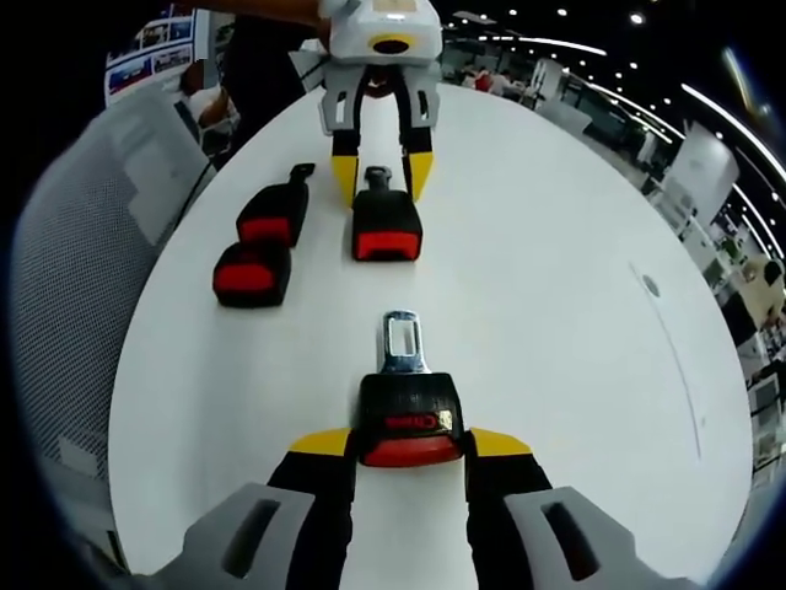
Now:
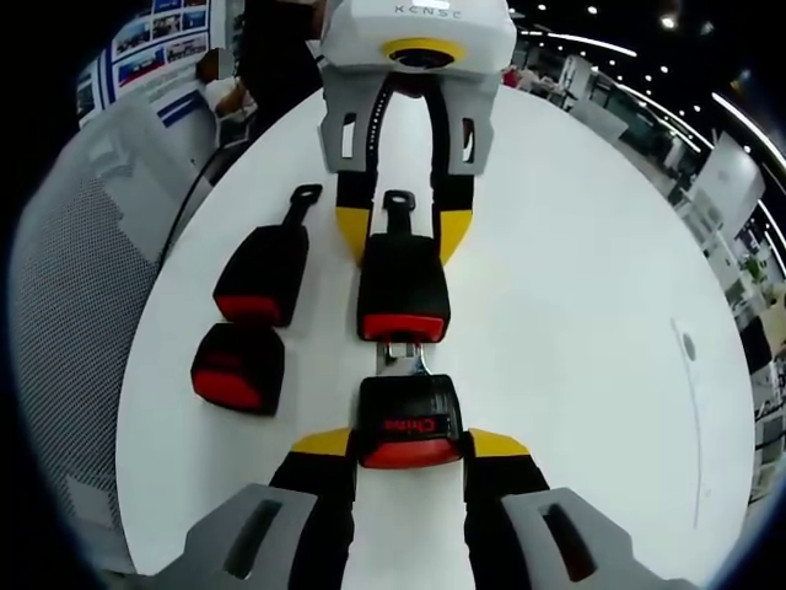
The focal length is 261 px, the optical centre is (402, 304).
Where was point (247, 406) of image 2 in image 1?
[260, 290]
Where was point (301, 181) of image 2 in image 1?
[298, 160]
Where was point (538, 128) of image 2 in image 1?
[502, 123]
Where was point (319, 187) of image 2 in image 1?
[313, 165]
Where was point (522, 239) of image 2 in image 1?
[480, 196]
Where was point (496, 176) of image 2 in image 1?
[459, 156]
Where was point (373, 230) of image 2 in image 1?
[359, 186]
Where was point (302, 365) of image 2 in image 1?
[305, 273]
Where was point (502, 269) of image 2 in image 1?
[463, 214]
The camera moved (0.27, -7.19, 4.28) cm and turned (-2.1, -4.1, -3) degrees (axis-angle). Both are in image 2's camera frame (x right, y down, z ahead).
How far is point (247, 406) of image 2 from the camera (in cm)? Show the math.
In image 1: (260, 290)
Lens distortion: too large to triangulate
Depth by eye ≈ 11.3 cm
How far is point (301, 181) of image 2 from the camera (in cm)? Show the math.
In image 1: (298, 160)
Lens distortion: too large to triangulate
Depth by eye ≈ 24.9 cm
